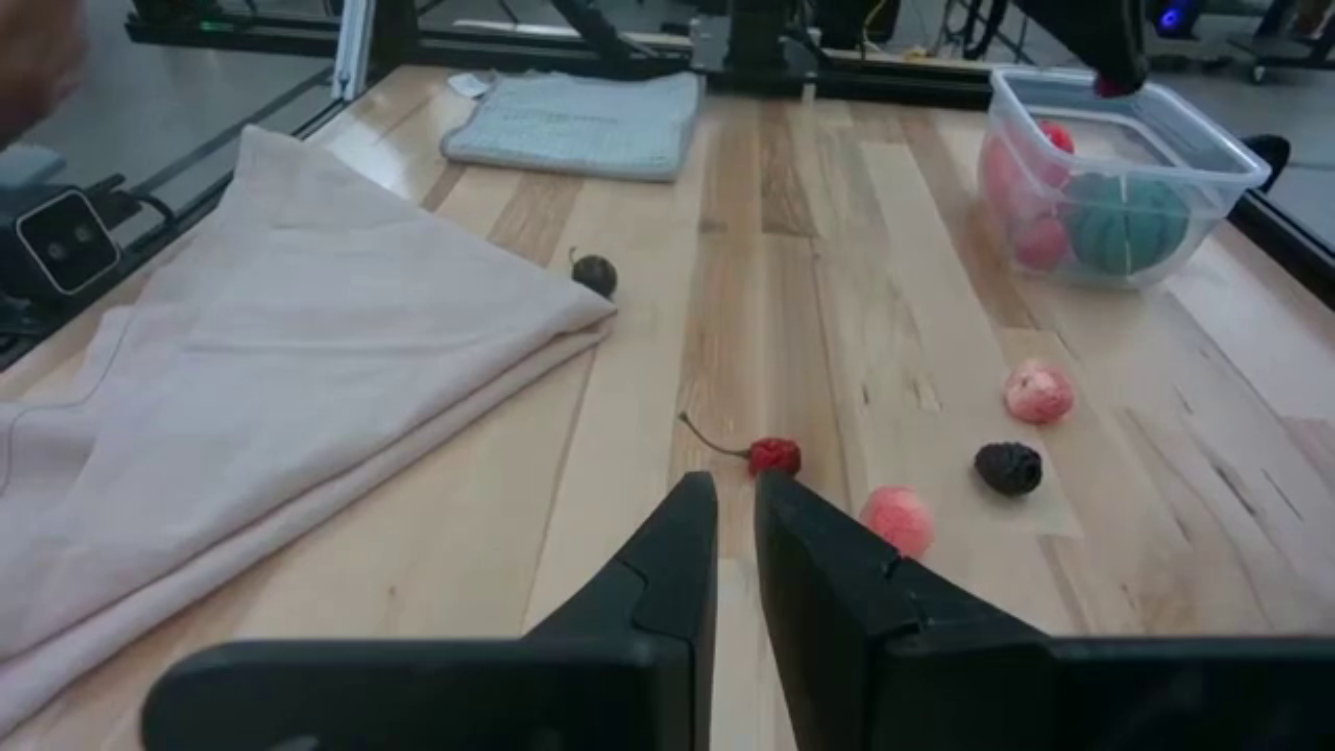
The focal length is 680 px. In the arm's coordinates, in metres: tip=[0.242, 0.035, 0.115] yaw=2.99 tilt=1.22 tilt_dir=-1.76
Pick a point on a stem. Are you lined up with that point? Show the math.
Stem: at (683, 416)
Going straight down, the gripper lands: below the picture
Error right in the picture ~ 0.007 m
Error up in the picture ~ 0.157 m
Picture right, in the arm's axes = (cos(yaw), sin(yaw)) = (cos(2.99), sin(2.99)) = (-0.989, 0.151)
Picture up, in the arm's axes = (-sin(yaw), cos(yaw)) = (-0.151, -0.989)
Move = error right * picture right + error up * picture up = 0.007 * (-0.989, 0.151) + 0.157 * (-0.151, -0.989) = (-0.031, -0.154) m
New position = tip + move = (0.242, 0.035) + (-0.031, -0.154) = (0.211, -0.119) m
Distance to move = sqrt((-0.031)**2 + (-0.154)**2) = 0.157 m
Lined up (within 0.02 m)? 0.157 >= 0.02, so no
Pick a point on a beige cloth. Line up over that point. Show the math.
Beige cloth: at (341, 326)
Going straight down, the gripper lands: below the picture
Error right in the picture ~ -0.167 m
Error up in the picture ~ 0.207 m
Picture right, in the arm's axes = (cos(yaw), sin(yaw)) = (cos(2.99), sin(2.99)) = (-0.989, 0.151)
Picture up, in the arm's axes = (-sin(yaw), cos(yaw)) = (-0.151, -0.989)
Move = error right * picture right + error up * picture up = -0.167 * (-0.989, 0.151) + 0.207 * (-0.151, -0.989) = (0.134, -0.230) m
New position = tip + move = (0.242, 0.035) + (0.134, -0.230) = (0.376, -0.195) m
Distance to move = sqrt(0.134**2 + (-0.230)**2) = 0.266 m
Lined up before the move (within 0.02 m)? 0.266 >= 0.02, so no
